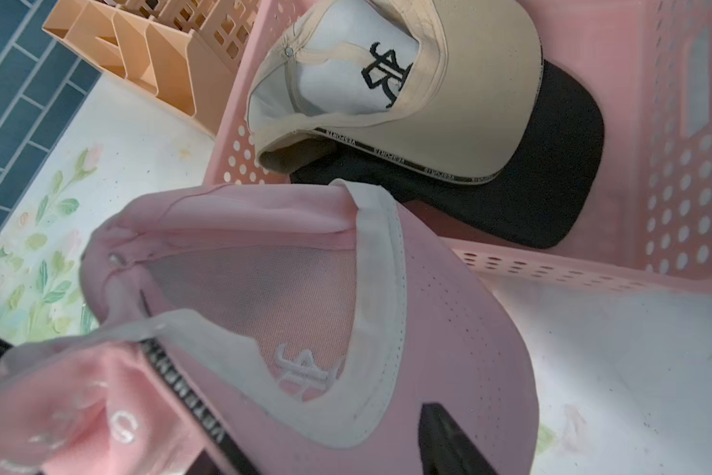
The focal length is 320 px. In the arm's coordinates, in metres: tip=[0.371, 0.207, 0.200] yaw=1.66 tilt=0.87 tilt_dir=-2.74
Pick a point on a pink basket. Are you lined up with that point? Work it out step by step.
Pink basket: at (561, 265)
Spot straight below the gripper: (410, 382)
Offset right in the picture ~ 0.099 m
Offset up in the picture ~ 0.063 m
Picture right, in the arm's axes = (cos(yaw), sin(yaw)) = (cos(1.66), sin(1.66)) = (-0.089, 0.996)
Picture up, in the arm's axes = (-sin(yaw), cos(yaw)) = (-0.996, -0.089)
Move = offset right * picture right + offset up * picture up = 0.099 * (-0.089, 0.996) + 0.063 * (-0.996, -0.089) = (-0.072, 0.093) m
Goal = tip + move = (0.371, 0.207) + (-0.072, 0.093) = (0.299, 0.300) m
Distance to move = sqrt((-0.072)**2 + 0.093**2) = 0.118 m
Lined up (within 0.02 m)? 0.118 >= 0.02, so no
